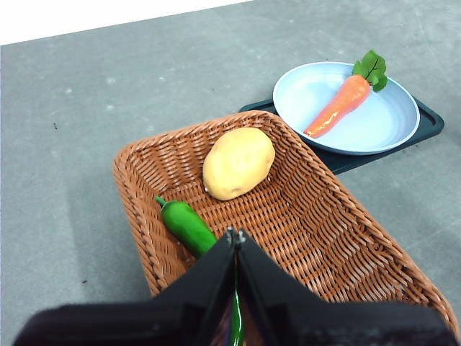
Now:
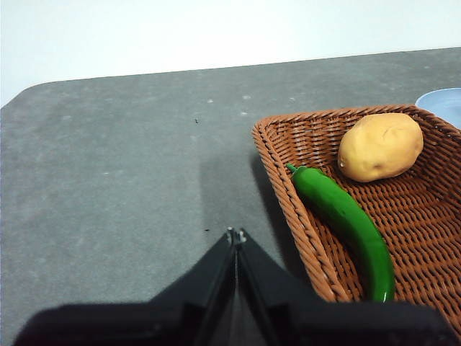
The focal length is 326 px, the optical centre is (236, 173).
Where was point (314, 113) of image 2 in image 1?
[177, 132]
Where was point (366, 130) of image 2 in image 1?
[223, 159]
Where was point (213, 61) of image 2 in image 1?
[65, 25]
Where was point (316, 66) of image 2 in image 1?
[185, 24]
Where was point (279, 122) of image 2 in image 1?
[142, 149]
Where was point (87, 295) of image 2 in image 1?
out of view
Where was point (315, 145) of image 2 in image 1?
[184, 162]
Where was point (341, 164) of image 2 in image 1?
[206, 189]
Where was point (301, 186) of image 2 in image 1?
[169, 224]
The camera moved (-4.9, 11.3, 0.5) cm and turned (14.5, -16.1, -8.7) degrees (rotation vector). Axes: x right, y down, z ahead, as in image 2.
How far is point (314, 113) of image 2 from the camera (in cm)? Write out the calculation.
Match in image 1: (177, 132)
Lens distortion: small
With the camera's turn undone = (177, 132) rotated by (-14.5, 16.1, 8.7) degrees = (270, 214)
Parallax in y = 214 - 113 = 101 px
Pixels from centre = 214 - 173 = 41 px
Depth = (focal length * move down - pixels from centre * move ahead) / parallax = (326 * 11.3 - 41 * 0.5) / 101 = (3683.8 - 20.5) / 101 = 3663.3 / 101 = 36.3 cm
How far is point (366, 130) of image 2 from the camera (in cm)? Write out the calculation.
Match in image 1: (223, 159)
Lens distortion: small
With the camera's turn undone = (223, 159) rotated by (-14.5, 16.1, 8.7) degrees = (313, 249)
Parallax in y = 249 - 130 = 119 px
Pixels from centre = 249 - 173 = 76 px
Depth = (focal length * move down - pixels from centre * move ahead) / parallax = (326 * 11.3 - 76 * 0.5) / 119 = (3683.8 - 38) / 119 = 3645.8 / 119 = 30.6 cm
